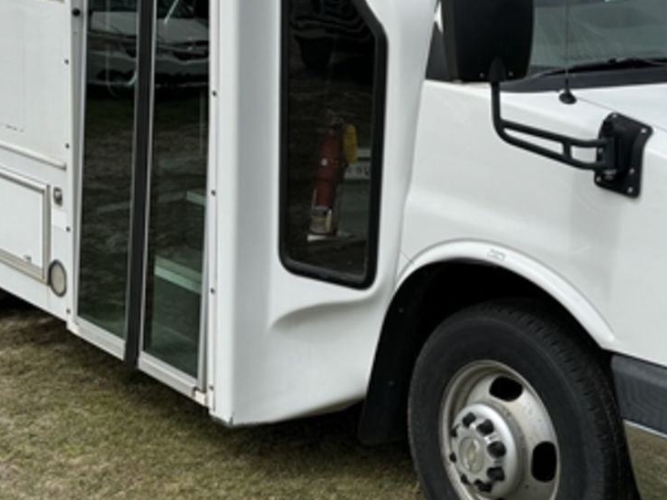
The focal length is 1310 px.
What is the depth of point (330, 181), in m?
3.977
